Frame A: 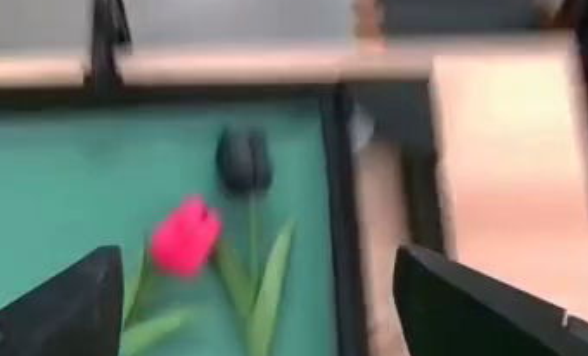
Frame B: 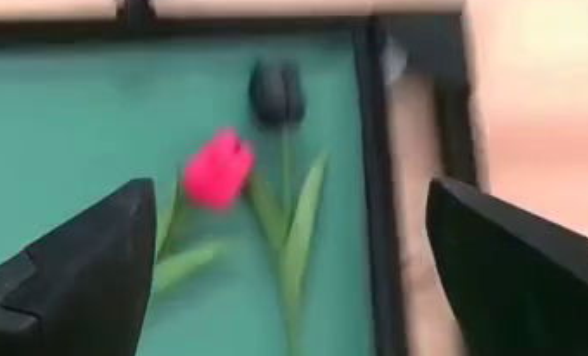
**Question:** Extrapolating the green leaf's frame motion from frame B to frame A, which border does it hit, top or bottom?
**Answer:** bottom

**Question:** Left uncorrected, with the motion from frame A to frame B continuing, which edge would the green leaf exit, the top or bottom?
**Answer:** top

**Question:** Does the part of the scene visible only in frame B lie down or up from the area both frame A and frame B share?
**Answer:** down

